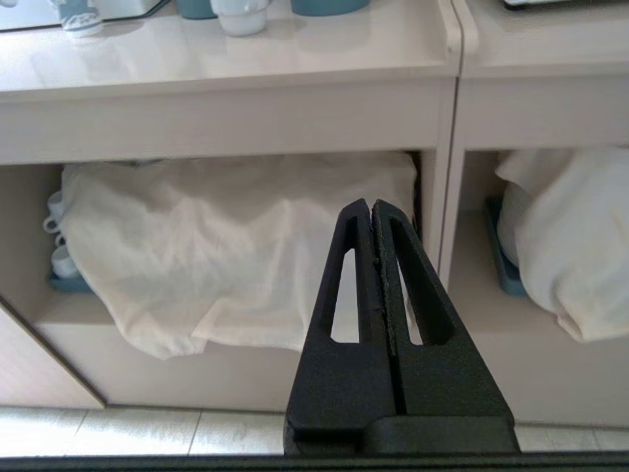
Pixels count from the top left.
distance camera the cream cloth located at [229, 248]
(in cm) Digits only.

79.6

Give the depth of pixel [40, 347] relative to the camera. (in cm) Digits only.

94.3

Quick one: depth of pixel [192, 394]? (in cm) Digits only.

106.7

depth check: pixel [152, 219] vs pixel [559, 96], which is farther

pixel [152, 219]

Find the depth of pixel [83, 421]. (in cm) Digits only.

116.1

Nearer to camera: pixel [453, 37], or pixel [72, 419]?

pixel [453, 37]

